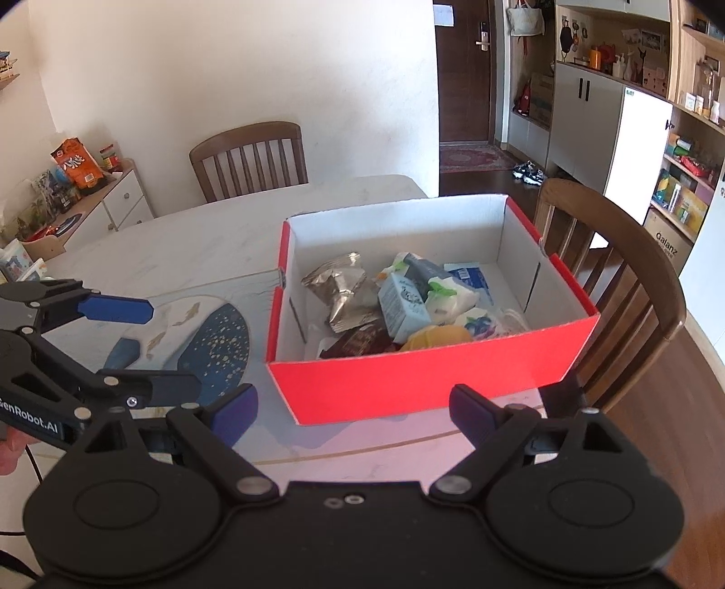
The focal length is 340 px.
Query: Depth of the spot at 177,178 from the viewer? Report lengths in cm. Tell me briefly.
Result: Roughly 119.5 cm.
Query: Please report the distance between the lens and the spot at 383,461. Report lengths in cm. Answer in a sentence.
Result: The depth is 27.9 cm.
Query: Where along the depth axis is the spot at 290,128, counting from the camera? Report lengths in cm. Answer in a sentence.
Result: I'd estimate 108.3 cm.
